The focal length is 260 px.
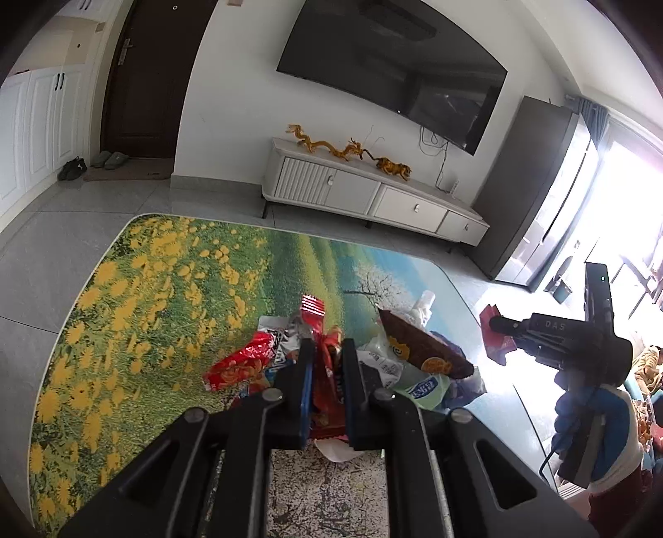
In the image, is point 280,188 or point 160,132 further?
point 160,132

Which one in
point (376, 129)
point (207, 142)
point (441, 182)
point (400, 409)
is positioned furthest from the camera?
point (441, 182)

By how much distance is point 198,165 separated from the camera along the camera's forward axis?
1326 millimetres

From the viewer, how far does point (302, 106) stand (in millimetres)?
1229

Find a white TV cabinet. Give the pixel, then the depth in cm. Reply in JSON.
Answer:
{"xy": [373, 194], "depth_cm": 145.5}

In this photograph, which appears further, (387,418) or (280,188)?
(280,188)

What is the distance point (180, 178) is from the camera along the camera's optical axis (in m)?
1.327

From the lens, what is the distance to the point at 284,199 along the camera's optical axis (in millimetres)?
1336

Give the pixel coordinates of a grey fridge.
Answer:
(538, 186)

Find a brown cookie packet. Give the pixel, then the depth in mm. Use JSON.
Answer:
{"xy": [422, 352], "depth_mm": 205}

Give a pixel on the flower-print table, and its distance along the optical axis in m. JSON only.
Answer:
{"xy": [144, 289], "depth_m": 0.228}

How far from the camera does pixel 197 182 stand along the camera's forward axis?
1.375m

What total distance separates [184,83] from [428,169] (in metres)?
2.053

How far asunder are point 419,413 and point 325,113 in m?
1.598

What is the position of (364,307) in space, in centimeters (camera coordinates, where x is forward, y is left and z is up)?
(32.8, -4.7, -3.8)

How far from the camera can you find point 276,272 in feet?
1.065

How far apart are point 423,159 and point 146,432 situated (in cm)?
203.0

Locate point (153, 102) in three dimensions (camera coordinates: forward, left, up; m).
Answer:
(1.300, 1.394, 1.415)

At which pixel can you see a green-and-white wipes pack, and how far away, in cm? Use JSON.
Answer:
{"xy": [422, 387], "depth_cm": 20.5}

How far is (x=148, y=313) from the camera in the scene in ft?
0.689

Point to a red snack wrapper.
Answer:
(321,327)

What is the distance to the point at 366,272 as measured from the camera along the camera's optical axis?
39.7 centimetres

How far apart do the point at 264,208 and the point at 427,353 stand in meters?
1.313
